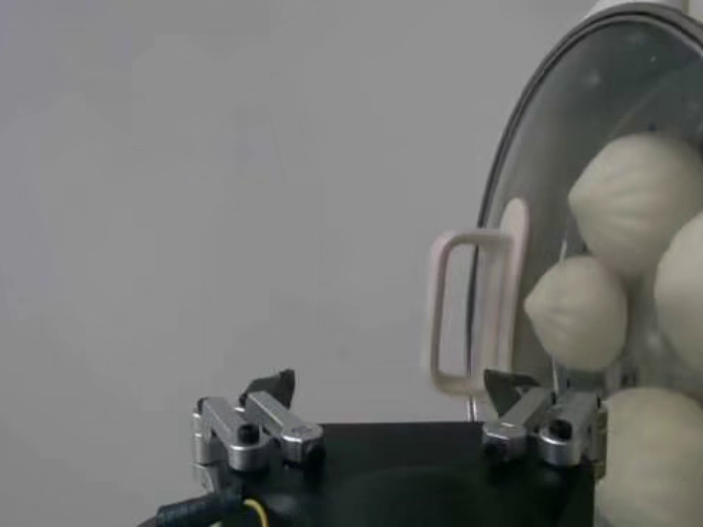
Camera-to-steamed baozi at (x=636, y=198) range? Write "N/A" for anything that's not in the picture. 23.8 cm from the camera.
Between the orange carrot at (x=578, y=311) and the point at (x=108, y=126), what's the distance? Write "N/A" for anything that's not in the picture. N/A
